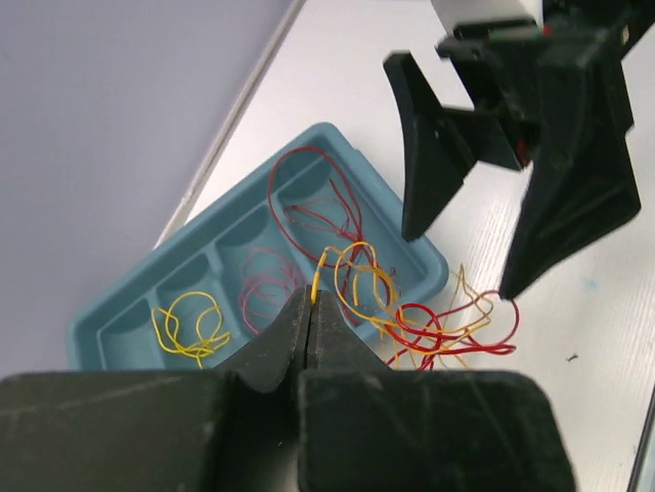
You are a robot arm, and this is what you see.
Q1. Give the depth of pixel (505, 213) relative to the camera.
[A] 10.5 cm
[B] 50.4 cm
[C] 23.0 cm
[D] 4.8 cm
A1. B

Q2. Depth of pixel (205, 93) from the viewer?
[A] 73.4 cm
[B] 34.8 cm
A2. A

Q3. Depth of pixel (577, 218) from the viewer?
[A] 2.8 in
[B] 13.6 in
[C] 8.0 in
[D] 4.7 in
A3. C

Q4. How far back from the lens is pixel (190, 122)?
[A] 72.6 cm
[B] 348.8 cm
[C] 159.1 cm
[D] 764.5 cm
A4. A

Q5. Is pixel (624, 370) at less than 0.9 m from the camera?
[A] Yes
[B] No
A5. A

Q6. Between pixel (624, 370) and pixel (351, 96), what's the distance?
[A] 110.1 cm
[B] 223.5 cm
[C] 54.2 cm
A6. C

